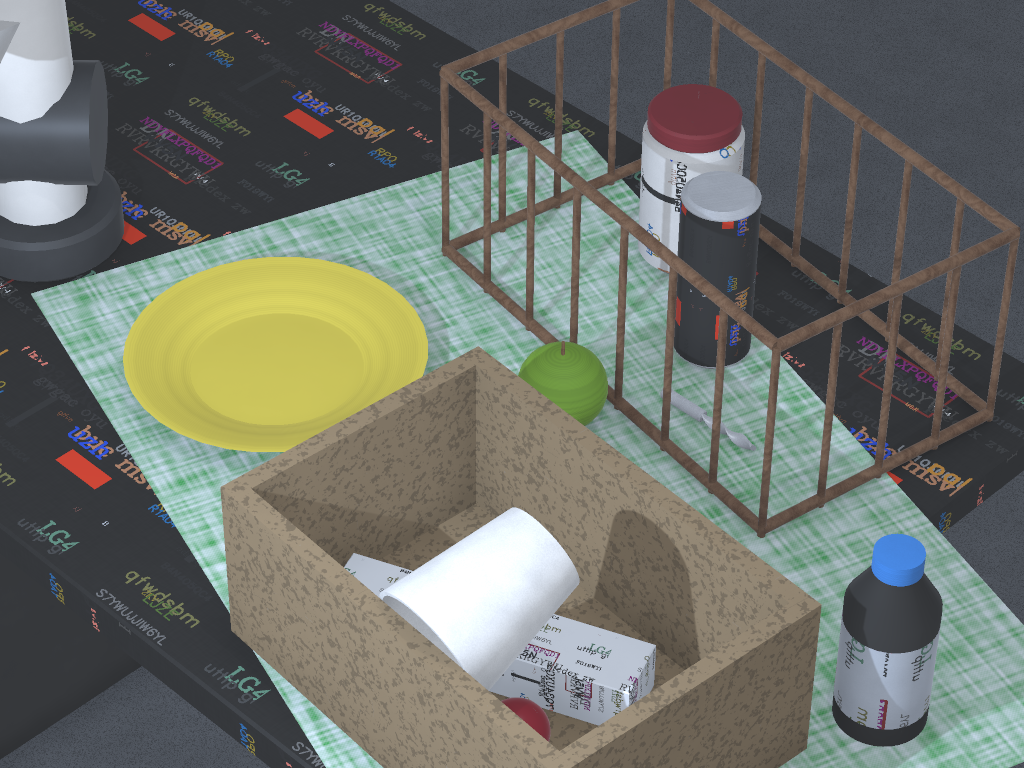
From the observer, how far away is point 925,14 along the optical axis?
4075mm

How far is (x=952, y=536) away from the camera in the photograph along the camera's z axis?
10.807 feet

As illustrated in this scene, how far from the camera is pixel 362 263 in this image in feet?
6.985

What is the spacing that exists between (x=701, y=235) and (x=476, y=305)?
0.199 metres

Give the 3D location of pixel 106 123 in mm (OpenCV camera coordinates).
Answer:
(-286, -184, 2121)

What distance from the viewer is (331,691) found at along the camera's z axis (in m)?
1.777

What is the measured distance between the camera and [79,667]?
306.0cm

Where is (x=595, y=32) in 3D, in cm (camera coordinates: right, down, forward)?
(11.2, -47.2, 403.6)

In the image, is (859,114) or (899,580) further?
(859,114)

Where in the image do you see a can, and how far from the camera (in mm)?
(719, 258), 1976 mm

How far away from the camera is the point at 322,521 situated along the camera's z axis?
1.836 metres

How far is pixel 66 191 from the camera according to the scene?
2096mm

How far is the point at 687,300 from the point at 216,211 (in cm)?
37.6

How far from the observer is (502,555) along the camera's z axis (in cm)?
168.1

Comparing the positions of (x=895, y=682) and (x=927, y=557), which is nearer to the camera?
(x=895, y=682)

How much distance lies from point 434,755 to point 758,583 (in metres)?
0.209

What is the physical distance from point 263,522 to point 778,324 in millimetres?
482
